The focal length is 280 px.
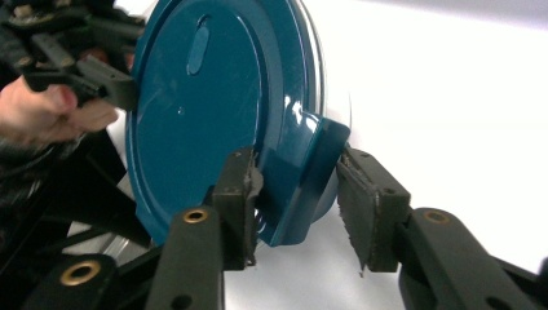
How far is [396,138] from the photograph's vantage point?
16.4cm

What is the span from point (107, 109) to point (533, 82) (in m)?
0.301

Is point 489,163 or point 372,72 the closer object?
point 489,163

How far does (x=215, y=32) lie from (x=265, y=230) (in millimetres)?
87

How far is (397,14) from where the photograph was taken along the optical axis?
0.660 ft

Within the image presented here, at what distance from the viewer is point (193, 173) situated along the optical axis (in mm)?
139

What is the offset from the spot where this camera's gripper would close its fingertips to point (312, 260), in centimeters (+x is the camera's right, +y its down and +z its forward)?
(1.3, 5.4, 4.7)

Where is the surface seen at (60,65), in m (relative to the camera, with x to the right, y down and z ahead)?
(-0.128, -0.054, 0.167)

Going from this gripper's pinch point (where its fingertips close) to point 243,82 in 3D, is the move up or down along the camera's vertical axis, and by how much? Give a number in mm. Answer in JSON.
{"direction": "up", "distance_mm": 33}

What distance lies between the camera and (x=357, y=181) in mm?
80

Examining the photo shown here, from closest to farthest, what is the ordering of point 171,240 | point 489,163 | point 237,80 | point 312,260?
point 171,240 < point 237,80 < point 489,163 < point 312,260

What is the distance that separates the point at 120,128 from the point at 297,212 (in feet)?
1.088

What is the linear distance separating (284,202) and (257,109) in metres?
0.032

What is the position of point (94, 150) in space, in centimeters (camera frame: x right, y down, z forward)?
(-25.4, -0.6, 39.8)

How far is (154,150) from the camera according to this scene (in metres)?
0.171

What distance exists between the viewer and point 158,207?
0.552ft

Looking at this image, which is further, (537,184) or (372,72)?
(372,72)

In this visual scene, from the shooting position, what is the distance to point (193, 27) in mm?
140

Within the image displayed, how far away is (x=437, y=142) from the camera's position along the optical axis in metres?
0.150

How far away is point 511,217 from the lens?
0.398 ft

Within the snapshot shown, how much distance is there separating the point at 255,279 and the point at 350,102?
0.129 meters

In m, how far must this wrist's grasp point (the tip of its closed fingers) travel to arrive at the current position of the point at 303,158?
0.030

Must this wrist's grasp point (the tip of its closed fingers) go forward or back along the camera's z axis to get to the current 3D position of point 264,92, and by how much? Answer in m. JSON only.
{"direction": "back", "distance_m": 0.018}

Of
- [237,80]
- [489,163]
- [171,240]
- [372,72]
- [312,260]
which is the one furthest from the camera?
[372,72]

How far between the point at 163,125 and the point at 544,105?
0.196 metres

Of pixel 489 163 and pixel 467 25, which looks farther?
pixel 467 25

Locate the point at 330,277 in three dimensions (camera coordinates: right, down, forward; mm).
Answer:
(30, 66, 151)
